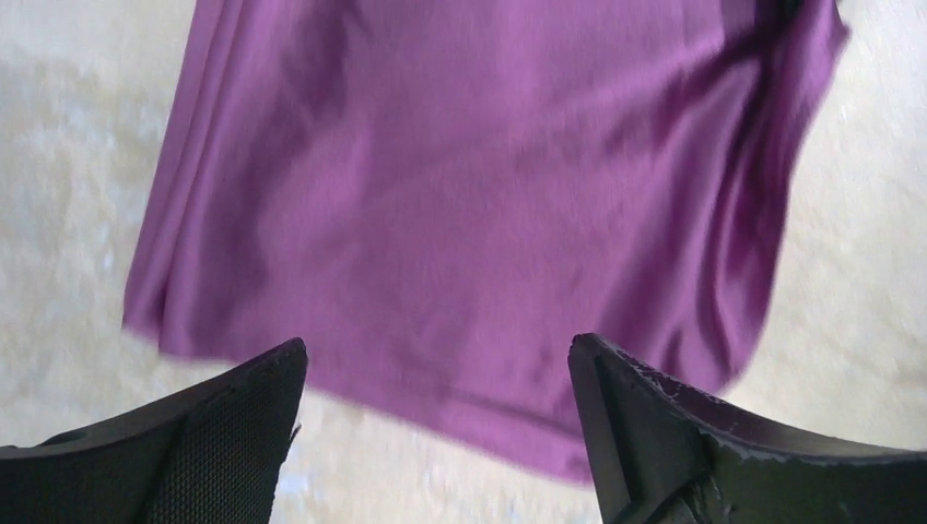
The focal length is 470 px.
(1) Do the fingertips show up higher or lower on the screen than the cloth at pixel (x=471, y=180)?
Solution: lower
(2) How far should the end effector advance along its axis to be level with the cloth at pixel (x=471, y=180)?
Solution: 74 mm
